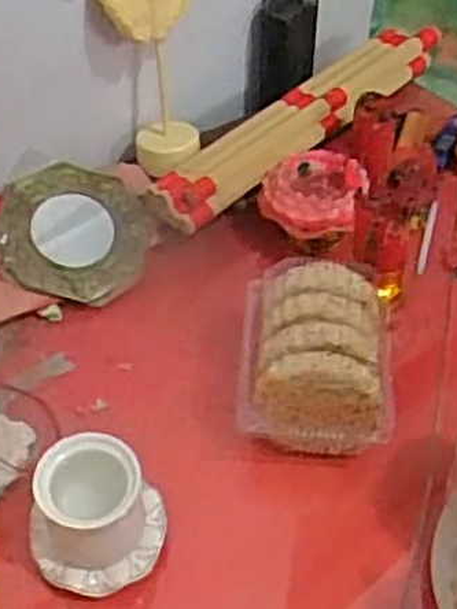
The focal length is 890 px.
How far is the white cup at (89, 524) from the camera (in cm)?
55.4
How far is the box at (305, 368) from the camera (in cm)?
62.9
